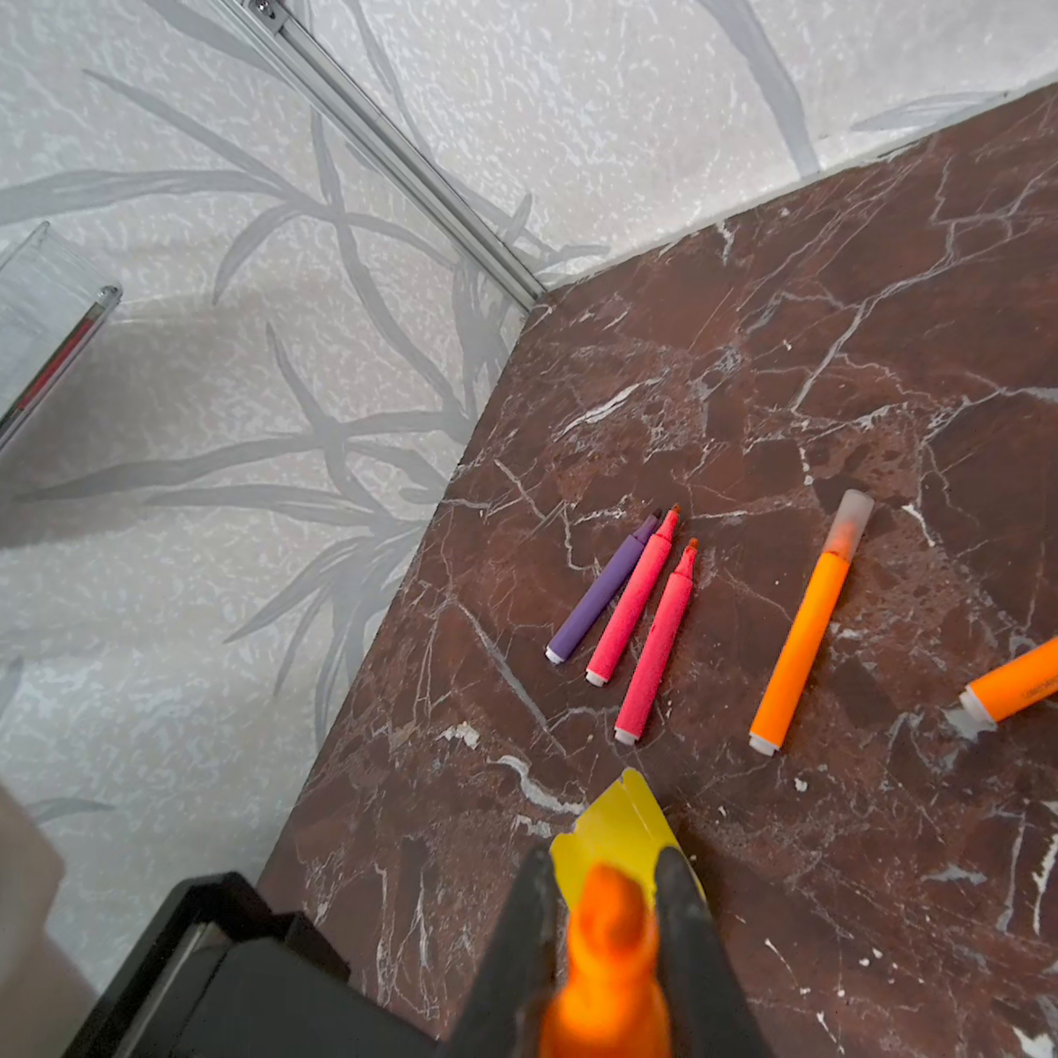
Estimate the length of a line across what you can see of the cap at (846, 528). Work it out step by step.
Physical size: about 3.3 cm
Endpoints: (837, 551), (863, 492)
Size in pixels = sqrt((863 - 837)^2 + (551 - 492)^2) = 64 px
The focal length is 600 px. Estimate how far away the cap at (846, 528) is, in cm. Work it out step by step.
Depth = focal length * physical size / size in pixels = 600 * 3.3 / 64 = 30.9 cm
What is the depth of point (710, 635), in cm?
34.6
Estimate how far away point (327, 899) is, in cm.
47.7
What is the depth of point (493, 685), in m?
0.459
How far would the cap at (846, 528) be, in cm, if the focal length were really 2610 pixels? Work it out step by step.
Depth = focal length * physical size / size in pixels = 2610 * 3.3 / 64 = 134.6 cm
